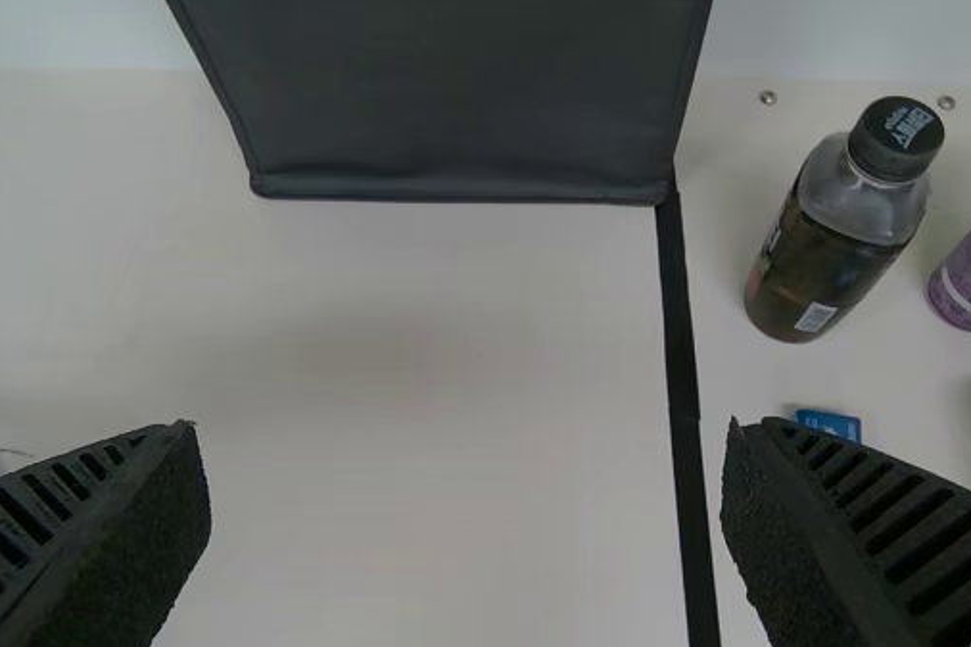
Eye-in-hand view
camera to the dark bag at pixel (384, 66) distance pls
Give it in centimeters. About 44.0 cm.
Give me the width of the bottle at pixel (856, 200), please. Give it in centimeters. Maybe 6.5 cm.
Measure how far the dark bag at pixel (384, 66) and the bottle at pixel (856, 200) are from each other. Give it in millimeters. I get 274 mm.
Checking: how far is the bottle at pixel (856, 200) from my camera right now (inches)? Approximately 15.0 in.
